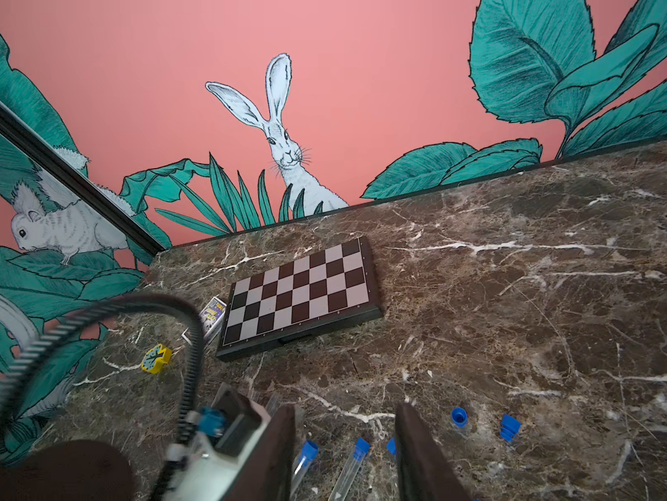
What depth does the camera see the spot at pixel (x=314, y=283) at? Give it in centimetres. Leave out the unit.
47.2
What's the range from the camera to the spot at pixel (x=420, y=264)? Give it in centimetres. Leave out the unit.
44.9
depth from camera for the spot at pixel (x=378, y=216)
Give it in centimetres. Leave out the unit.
55.8
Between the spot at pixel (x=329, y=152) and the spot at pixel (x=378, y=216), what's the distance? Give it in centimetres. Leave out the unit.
15.4
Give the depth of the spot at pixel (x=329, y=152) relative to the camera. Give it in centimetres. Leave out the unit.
56.6
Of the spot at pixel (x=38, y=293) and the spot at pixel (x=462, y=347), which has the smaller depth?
spot at pixel (x=462, y=347)
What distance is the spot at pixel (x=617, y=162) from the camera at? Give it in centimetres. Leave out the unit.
42.5
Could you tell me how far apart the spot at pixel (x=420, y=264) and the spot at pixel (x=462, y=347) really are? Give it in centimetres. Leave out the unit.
13.9
